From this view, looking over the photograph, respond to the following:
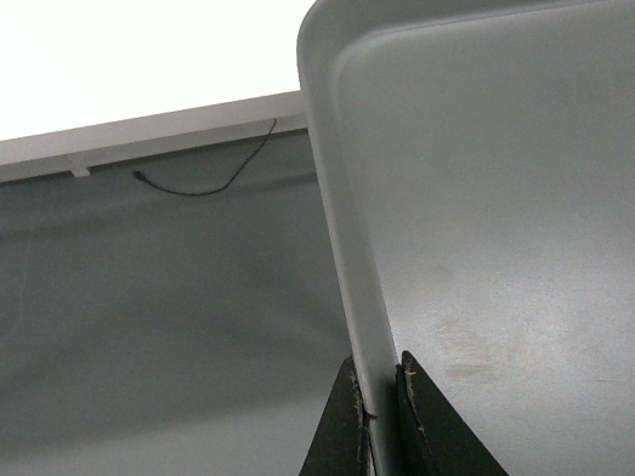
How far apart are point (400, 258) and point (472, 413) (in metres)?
0.038

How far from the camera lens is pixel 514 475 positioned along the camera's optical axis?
9.3cm

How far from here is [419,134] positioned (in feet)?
0.442

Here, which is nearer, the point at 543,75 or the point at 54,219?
the point at 543,75

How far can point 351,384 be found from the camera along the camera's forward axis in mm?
83

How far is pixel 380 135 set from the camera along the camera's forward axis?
13.5cm

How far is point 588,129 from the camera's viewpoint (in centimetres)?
12.9

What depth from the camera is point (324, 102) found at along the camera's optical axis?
13.8cm

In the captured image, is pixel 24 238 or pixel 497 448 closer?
pixel 497 448

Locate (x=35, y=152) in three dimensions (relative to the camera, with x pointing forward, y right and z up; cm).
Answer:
(31.3, -17.5, 5.3)

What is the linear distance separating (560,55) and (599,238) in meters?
0.061

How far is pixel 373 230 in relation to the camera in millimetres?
121

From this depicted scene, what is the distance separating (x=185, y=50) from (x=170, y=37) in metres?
0.017

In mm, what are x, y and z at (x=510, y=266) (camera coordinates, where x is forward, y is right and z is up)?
(113, 45, -7)

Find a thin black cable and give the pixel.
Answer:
[208, 193]

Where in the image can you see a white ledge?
(117, 139)

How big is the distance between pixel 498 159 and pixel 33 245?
1324 millimetres

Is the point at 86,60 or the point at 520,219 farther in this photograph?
the point at 86,60

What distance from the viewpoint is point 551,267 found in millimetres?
112
